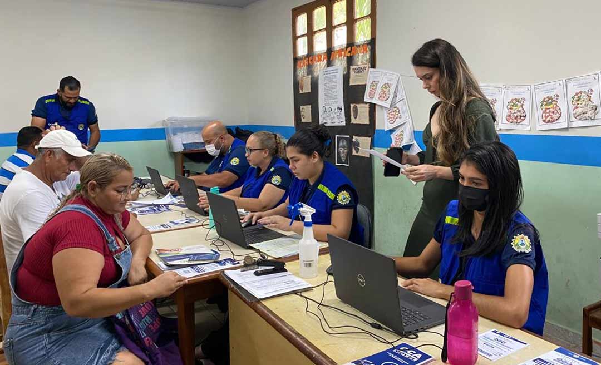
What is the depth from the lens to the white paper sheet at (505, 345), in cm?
122.1
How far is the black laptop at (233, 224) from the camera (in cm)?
228.1
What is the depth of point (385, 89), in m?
3.879
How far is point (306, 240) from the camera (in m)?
1.744
